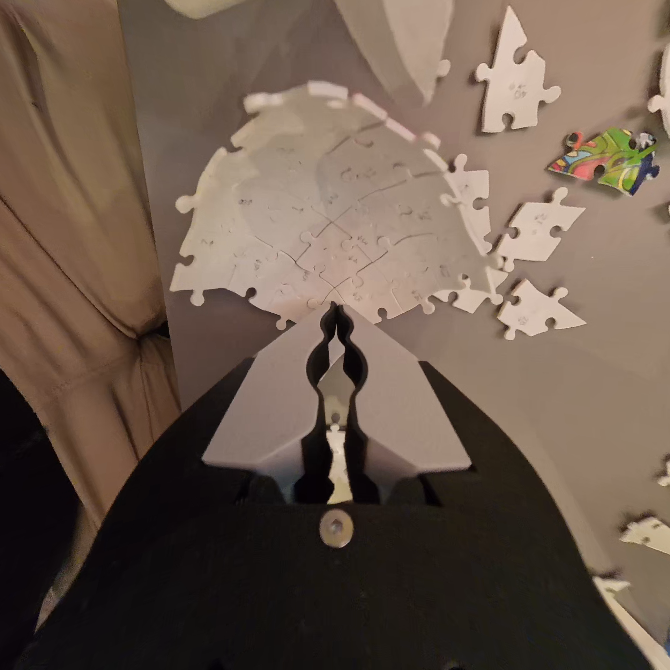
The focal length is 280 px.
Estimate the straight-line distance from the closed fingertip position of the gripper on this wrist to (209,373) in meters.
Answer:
0.088

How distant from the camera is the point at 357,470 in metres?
0.183

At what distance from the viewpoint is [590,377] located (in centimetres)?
16.2

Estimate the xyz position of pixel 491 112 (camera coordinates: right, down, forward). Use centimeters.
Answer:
(6.8, -9.7, 12.3)

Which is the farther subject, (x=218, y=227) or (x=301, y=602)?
(x=218, y=227)

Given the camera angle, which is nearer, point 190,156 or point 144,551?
point 144,551

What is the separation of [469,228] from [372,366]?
63 millimetres

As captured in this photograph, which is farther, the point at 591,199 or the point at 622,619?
the point at 622,619

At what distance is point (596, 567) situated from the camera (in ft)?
0.677

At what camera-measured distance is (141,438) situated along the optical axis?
24.4 centimetres

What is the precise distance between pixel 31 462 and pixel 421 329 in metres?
0.265

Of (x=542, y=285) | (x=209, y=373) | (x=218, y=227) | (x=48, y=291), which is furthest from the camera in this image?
(x=48, y=291)

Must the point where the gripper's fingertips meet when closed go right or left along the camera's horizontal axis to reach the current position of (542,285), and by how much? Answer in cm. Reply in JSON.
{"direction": "right", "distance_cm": 10.8}

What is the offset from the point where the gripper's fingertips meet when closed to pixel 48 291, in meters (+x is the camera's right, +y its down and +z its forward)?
(-0.198, -0.015, 0.041)

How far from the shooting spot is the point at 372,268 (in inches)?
5.50

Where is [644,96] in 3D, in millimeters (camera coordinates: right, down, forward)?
(133, -103, 121)

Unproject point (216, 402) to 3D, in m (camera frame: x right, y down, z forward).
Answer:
(-0.033, 0.019, 0.079)

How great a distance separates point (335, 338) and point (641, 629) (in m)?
0.338

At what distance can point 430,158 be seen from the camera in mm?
88

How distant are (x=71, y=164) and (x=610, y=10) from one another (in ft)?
0.918

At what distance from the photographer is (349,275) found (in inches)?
5.70

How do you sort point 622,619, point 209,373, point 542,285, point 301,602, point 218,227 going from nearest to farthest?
point 301,602 < point 218,227 < point 542,285 < point 209,373 < point 622,619

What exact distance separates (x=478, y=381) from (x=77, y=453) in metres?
0.285

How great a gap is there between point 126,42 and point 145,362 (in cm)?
22.8

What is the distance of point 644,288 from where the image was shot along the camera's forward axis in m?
0.146

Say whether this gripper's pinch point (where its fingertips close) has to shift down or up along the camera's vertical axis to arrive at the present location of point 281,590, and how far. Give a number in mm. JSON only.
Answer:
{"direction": "down", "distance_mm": 54}

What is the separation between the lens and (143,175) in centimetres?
18.0
